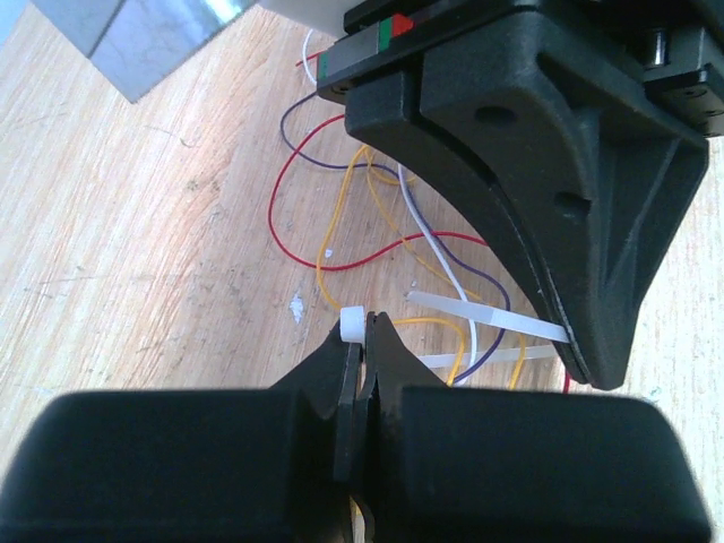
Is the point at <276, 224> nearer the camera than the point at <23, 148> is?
Yes.
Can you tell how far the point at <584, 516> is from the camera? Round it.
Roughly 0.03 m.
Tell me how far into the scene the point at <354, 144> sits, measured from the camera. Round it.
Roughly 0.27 m.
